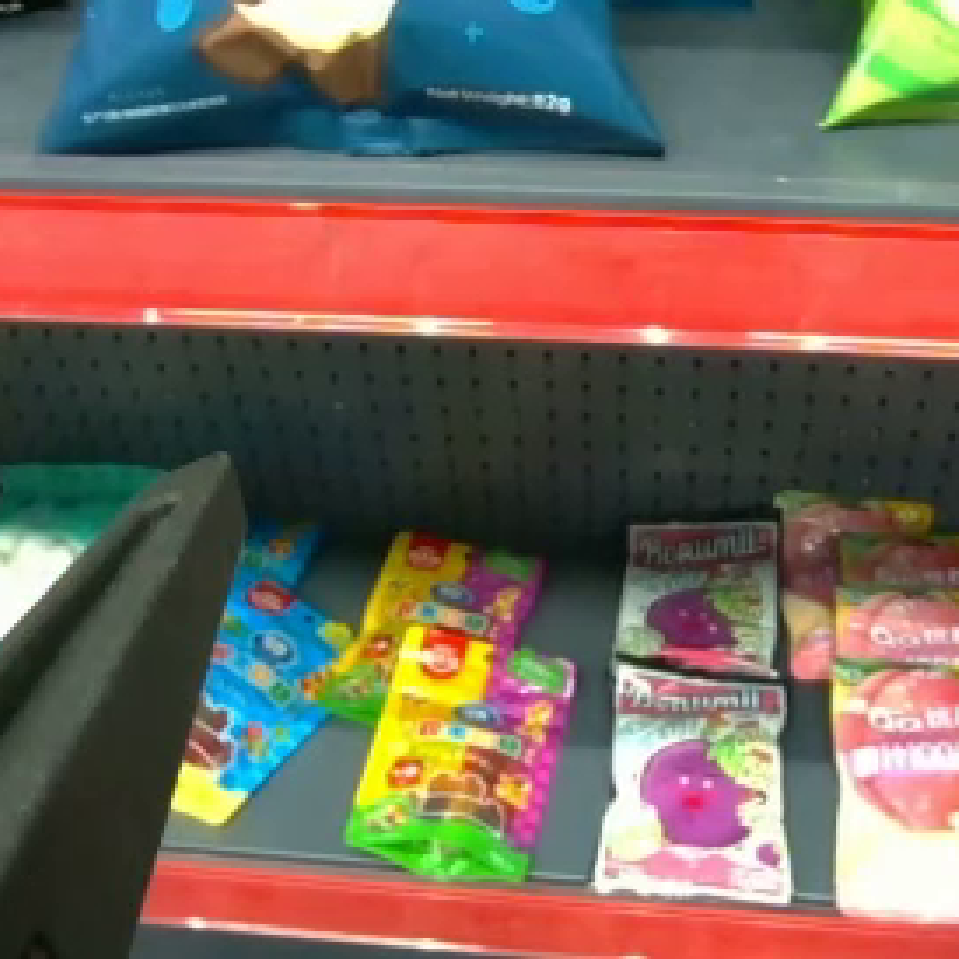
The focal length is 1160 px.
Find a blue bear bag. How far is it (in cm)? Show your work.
Position in the image: (351, 22)
Opposite edges: (85, 24), (610, 24)
Size in the image = 610 - 85 = 525 px
True size ≈ 17.2 cm
Distance from the camera = focal length * true size / size in the image = 1160 * 17.2 / 525 = 38.0 cm
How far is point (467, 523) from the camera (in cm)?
90.1
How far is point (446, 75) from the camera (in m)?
0.367
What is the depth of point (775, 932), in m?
0.644
